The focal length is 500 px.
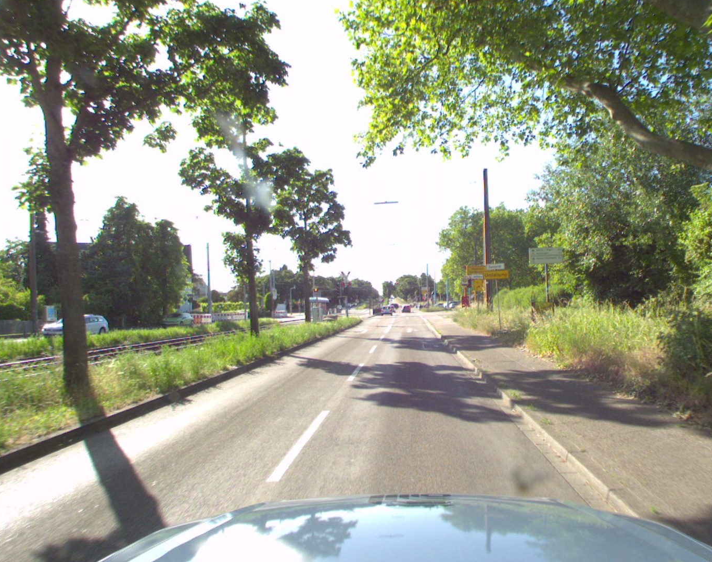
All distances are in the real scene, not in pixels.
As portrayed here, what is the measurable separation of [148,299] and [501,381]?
48858 mm

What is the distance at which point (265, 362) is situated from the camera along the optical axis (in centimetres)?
1422

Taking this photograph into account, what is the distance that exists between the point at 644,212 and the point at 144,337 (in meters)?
23.5

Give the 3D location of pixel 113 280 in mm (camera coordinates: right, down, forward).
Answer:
(-20654, 49, 45880)

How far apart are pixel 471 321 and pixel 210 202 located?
13.1m

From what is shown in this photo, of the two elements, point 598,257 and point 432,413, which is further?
point 598,257

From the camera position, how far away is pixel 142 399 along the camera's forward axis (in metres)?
8.16

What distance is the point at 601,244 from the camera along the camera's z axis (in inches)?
863

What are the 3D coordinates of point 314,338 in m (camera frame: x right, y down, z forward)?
(-1.74, 2.49, 22.33)

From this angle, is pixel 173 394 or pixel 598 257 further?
pixel 598 257

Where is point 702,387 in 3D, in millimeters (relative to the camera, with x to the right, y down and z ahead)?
(4117, 1244, 5573)

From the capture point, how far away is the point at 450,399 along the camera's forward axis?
316 inches

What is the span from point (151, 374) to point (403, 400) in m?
4.65

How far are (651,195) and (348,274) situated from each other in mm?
27019

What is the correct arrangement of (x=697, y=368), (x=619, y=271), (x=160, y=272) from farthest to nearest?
(x=160, y=272) > (x=619, y=271) > (x=697, y=368)

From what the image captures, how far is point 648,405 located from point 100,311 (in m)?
44.5

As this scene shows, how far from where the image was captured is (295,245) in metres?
26.7

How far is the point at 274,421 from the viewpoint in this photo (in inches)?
276

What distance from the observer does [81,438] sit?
6.39m

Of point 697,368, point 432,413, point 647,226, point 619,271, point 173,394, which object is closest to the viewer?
point 697,368

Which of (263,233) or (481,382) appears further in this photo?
(263,233)

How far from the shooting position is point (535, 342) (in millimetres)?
13201

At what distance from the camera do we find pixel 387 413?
711 centimetres
